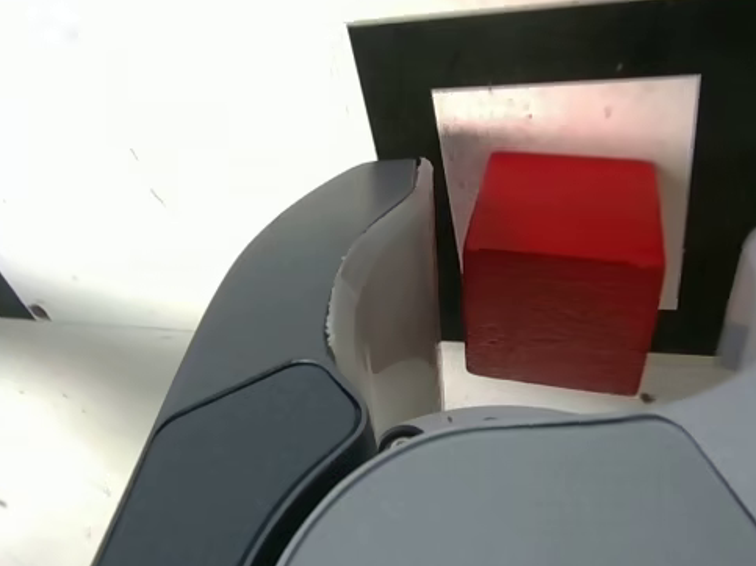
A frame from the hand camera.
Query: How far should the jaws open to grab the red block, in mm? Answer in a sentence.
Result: The span of the red block from edge to edge is 39 mm.
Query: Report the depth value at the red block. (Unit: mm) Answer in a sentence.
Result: The camera is separated from the red block by 125 mm.
